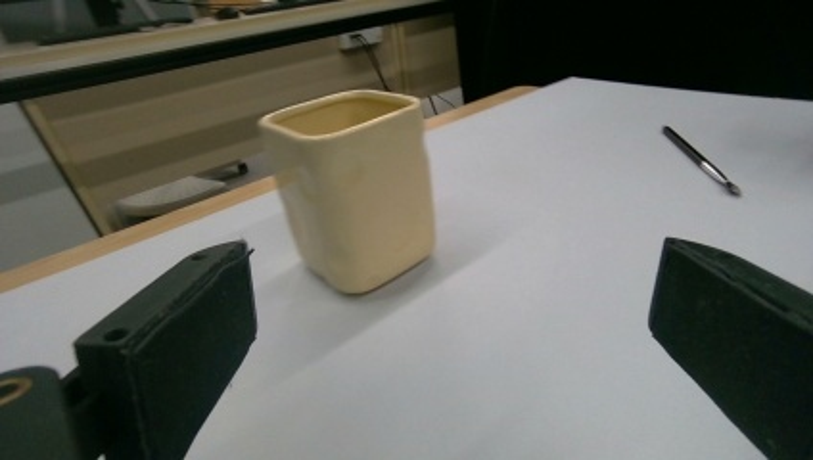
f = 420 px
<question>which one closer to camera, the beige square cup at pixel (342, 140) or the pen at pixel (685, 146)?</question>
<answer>beige square cup</answer>
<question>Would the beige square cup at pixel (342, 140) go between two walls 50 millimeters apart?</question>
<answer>no</answer>
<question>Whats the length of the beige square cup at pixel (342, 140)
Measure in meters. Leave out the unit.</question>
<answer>0.133</answer>
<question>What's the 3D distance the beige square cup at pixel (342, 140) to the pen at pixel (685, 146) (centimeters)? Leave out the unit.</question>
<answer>35.1</answer>
